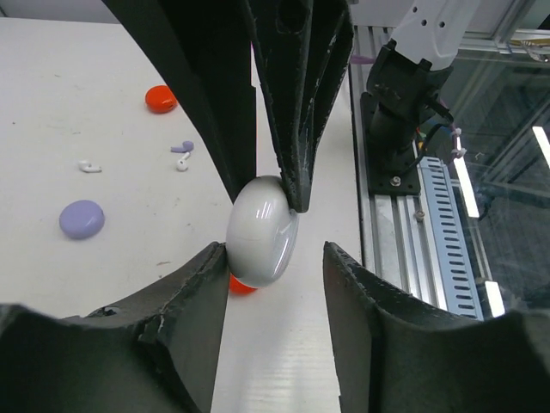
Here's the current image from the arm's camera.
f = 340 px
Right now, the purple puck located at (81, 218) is 345 millimeters from the gripper tips.
